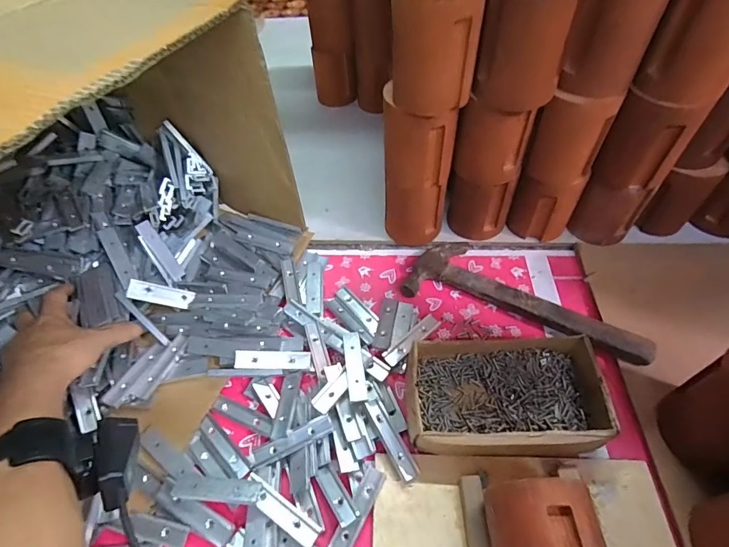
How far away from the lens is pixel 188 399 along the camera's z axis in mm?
427

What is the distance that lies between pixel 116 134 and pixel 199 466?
0.440 m

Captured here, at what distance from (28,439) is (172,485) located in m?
0.126

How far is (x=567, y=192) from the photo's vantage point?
47.4 centimetres

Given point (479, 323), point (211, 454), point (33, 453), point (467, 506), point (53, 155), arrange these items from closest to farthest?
point (33, 453) → point (467, 506) → point (211, 454) → point (479, 323) → point (53, 155)

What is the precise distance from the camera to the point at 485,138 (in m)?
0.424

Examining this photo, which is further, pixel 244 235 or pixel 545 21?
pixel 244 235

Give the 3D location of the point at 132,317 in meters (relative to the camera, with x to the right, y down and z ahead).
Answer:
(-0.259, 0.049, 0.450)

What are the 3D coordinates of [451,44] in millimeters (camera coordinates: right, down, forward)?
(73, -193, 340)

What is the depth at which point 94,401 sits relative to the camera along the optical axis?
41.0 cm

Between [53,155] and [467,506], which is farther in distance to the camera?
[53,155]

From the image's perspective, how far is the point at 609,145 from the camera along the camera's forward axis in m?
0.432

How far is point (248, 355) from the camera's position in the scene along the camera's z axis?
1.416ft

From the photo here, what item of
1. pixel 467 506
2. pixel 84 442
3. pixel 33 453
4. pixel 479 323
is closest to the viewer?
pixel 33 453

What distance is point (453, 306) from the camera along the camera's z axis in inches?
19.41

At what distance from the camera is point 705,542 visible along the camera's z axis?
1.047 feet

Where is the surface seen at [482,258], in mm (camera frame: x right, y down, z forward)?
(158, -20, 539)

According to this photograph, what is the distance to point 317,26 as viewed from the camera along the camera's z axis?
670 mm

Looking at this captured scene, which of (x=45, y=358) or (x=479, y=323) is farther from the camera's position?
(x=479, y=323)

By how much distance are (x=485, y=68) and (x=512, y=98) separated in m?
0.038

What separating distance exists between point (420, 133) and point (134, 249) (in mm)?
362

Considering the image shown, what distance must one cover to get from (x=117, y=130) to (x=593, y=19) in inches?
22.50

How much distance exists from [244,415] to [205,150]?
0.329 m
